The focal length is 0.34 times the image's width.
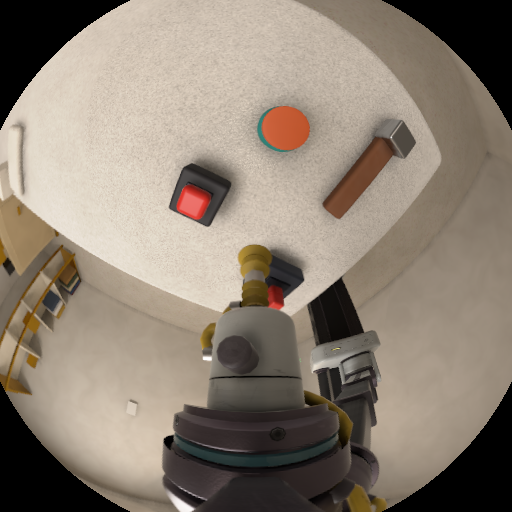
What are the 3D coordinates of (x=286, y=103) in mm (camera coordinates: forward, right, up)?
(232, 58, 290)

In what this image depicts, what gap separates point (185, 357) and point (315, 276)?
2495mm

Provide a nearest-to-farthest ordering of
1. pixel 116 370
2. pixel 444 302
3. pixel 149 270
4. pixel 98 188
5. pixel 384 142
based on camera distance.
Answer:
1. pixel 384 142
2. pixel 98 188
3. pixel 149 270
4. pixel 444 302
5. pixel 116 370

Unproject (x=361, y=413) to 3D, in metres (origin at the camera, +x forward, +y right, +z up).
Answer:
(0.121, 0.133, -0.199)

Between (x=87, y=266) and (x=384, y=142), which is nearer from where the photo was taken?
(x=384, y=142)

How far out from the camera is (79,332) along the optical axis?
1.305 m

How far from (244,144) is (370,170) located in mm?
271

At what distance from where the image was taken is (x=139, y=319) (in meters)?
2.090

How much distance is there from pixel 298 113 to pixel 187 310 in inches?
91.71

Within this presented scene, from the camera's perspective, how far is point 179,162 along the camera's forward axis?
304 mm

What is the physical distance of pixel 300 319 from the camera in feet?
7.359

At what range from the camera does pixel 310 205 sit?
1.230 ft

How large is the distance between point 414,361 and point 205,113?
8.132 ft

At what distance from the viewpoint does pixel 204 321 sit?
88.98 inches

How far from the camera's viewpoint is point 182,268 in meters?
0.498

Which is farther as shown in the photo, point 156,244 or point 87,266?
point 87,266

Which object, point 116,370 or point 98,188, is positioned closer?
point 98,188

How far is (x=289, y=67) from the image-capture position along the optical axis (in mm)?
178

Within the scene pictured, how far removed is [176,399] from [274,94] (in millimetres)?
2854

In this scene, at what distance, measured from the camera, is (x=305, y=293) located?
22.87 inches

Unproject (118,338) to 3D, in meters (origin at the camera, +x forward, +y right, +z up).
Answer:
(1.686, -1.951, -1.171)

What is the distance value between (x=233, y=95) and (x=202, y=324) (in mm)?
2591

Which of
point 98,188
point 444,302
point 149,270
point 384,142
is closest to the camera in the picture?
point 384,142
